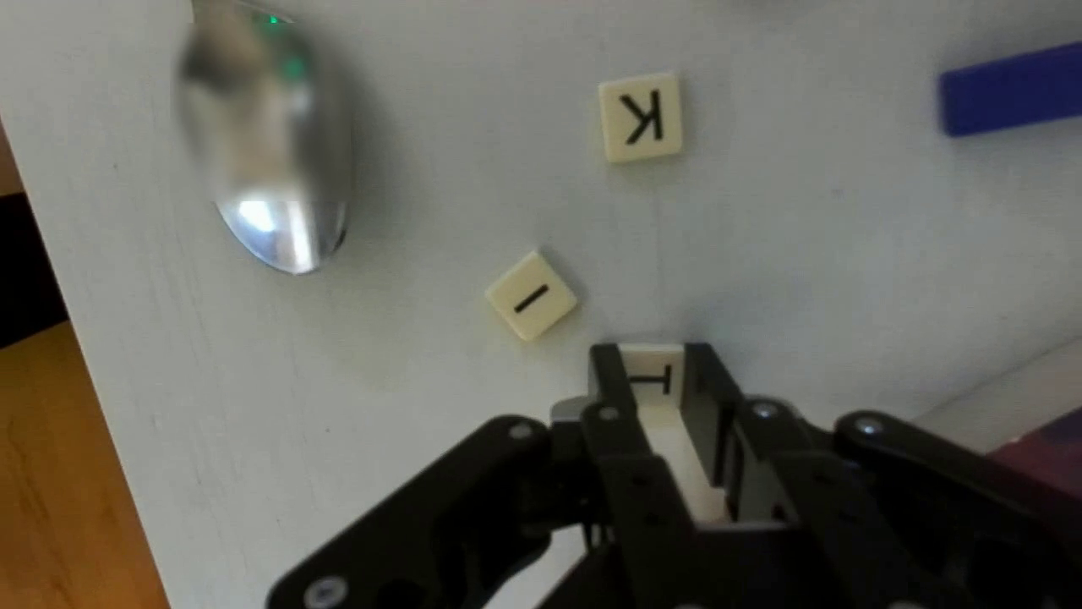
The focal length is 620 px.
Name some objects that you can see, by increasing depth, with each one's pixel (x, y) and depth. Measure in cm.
- blue plastic object: [1046, 85]; 13.0 cm
- silver metal spoon: [264, 112]; 13.4 cm

